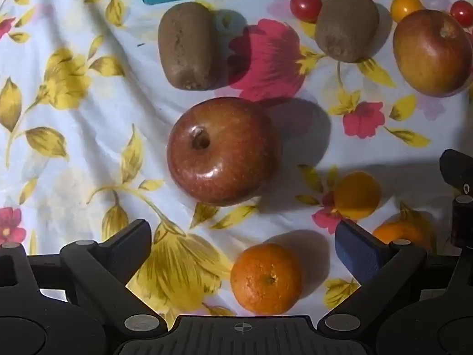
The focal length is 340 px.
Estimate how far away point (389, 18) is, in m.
0.279
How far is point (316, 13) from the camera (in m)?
0.260
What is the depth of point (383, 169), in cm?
23.1
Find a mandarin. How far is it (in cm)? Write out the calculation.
Position in the image: (266, 277)
Endpoints: (229, 279), (303, 279)
Span in pixels = 303 − 229 = 74 px
Physical span ≈ 4.2 cm
Distance from the camera = focal length × physical span / span in pixels = 340 × 4.2 / 74 = 19.3 cm
